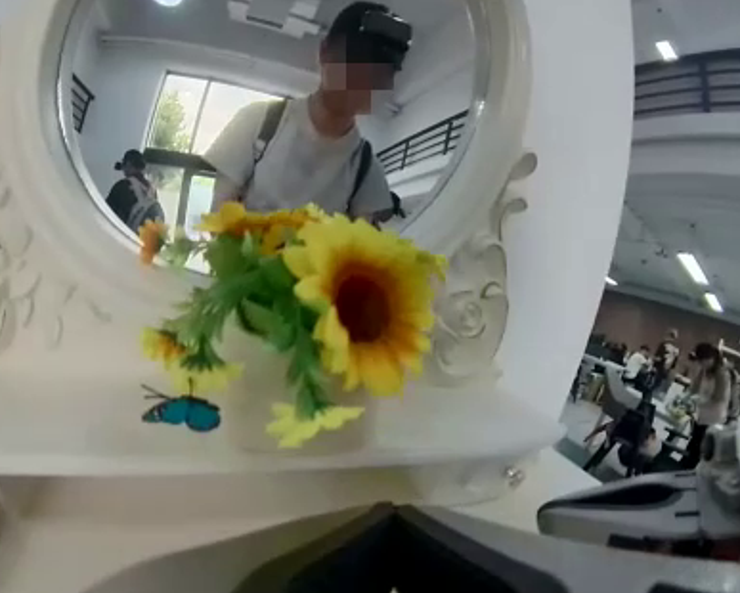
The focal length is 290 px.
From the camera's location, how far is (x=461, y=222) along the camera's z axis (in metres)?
0.307

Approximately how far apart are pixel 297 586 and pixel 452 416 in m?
0.258

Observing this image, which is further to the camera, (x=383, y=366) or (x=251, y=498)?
(x=251, y=498)

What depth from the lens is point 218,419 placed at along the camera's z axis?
0.395 feet

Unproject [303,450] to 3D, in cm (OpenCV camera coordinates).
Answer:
(-4.6, 9.8, 16.9)

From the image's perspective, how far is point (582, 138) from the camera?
391mm

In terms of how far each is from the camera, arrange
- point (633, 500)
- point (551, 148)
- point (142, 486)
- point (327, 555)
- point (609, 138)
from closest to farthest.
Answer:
point (327, 555) → point (633, 500) → point (142, 486) → point (551, 148) → point (609, 138)

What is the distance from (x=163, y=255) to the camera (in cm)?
19.6

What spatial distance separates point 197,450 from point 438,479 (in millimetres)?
213

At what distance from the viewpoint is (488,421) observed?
26.9 cm

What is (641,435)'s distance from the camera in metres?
1.113

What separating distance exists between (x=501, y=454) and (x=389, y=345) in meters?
0.178

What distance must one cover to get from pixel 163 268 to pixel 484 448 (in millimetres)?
306

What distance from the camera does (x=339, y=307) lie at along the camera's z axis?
0.478 ft

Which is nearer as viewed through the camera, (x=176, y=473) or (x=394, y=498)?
(x=176, y=473)

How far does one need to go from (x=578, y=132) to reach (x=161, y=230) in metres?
0.558

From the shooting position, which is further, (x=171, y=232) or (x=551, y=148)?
(x=551, y=148)

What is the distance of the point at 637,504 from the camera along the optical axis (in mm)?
109

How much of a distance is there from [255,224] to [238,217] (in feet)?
0.052

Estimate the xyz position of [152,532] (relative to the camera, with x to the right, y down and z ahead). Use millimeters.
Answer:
(-180, 171, 151)

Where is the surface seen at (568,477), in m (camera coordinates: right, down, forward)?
(0.293, 0.255, 0.308)

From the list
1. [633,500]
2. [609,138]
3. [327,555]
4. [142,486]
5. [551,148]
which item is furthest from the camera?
[609,138]

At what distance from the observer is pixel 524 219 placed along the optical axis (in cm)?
35.5
